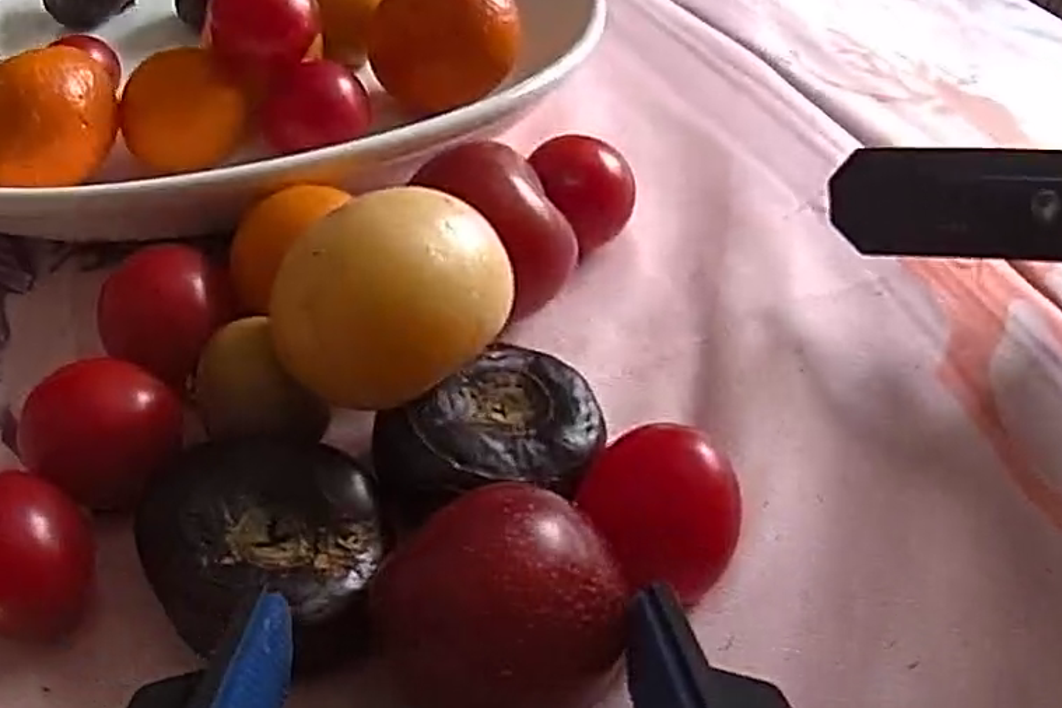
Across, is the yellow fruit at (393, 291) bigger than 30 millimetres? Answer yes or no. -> Yes
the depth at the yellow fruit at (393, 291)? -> 137 millimetres.
